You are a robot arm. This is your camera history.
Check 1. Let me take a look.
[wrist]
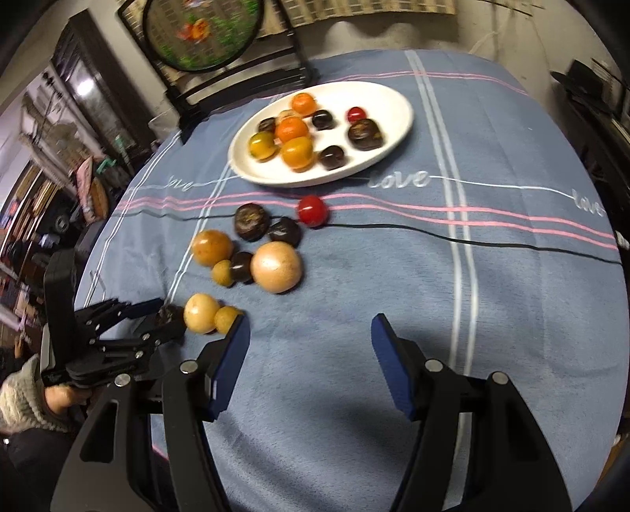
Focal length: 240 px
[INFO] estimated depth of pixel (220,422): 164 millimetres.
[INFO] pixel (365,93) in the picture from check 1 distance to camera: 314 millimetres.
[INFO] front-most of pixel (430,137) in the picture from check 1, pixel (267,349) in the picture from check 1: Pixel (267,349) in the picture from check 1.
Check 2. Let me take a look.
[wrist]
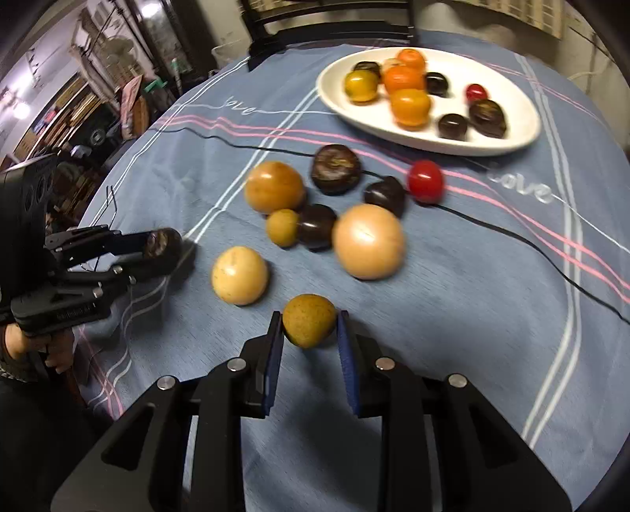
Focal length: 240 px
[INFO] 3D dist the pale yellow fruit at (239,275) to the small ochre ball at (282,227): 44 millimetres.
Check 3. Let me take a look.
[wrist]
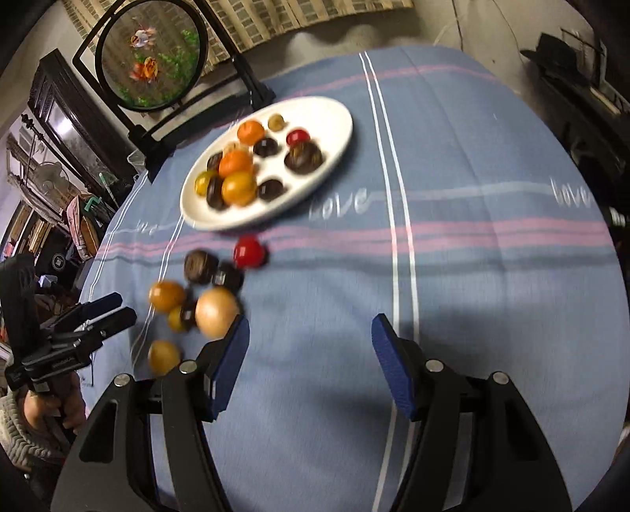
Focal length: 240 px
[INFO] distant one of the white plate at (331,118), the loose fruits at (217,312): The white plate.
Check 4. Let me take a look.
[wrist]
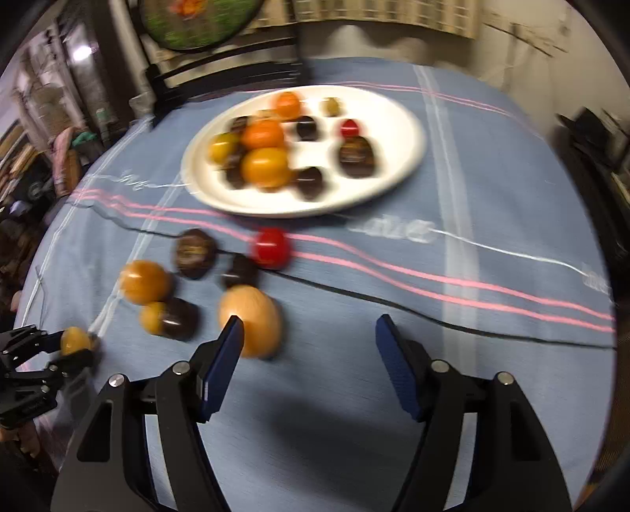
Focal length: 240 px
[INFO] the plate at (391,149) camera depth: 225 millimetres.
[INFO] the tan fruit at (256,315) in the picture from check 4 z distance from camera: 135 millimetres.
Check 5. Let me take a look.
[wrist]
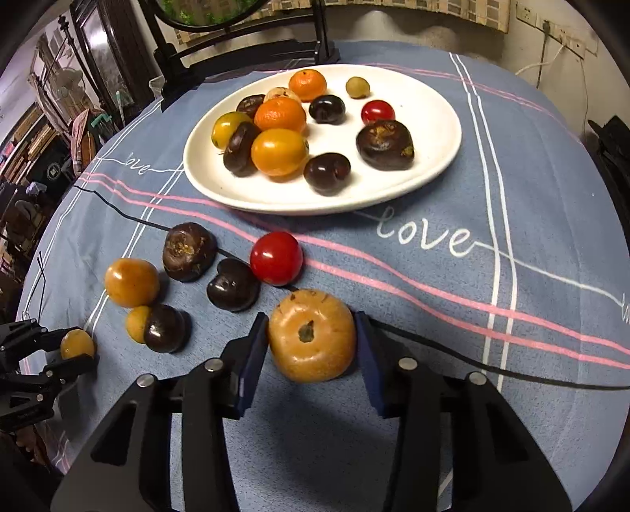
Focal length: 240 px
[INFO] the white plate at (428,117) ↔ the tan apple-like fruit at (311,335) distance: 217 millimetres.
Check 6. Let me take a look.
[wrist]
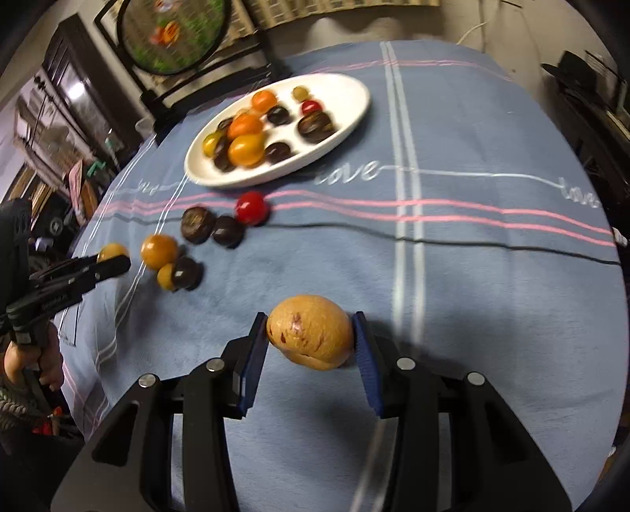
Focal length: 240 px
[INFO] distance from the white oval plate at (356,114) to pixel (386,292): 194 millimetres.
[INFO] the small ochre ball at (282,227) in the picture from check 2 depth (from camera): 163 millimetres.
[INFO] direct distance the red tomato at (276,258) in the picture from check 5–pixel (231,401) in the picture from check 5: 81 millimetres.
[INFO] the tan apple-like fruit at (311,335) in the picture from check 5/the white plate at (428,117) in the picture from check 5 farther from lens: The white plate.
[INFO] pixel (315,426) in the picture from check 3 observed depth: 139 millimetres.
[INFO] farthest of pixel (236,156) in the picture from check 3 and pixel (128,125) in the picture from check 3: Pixel (128,125) in the picture from check 3.
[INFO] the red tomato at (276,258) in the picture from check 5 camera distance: 131 millimetres.
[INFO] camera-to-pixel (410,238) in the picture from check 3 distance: 179 millimetres.
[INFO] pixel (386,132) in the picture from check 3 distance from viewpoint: 245 millimetres.
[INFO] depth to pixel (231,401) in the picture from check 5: 64 millimetres.
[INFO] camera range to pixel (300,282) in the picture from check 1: 216 millimetres.
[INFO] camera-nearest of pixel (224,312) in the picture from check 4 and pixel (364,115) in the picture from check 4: Pixel (224,312) in the picture from check 4.
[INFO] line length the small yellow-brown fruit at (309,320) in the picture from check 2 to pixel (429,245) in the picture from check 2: 95 millimetres.
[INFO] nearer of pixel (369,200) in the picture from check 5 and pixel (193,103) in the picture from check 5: Pixel (369,200) in the picture from check 5.
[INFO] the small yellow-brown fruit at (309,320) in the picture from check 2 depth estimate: 112 millimetres.
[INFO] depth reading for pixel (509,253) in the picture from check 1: 153 millimetres.
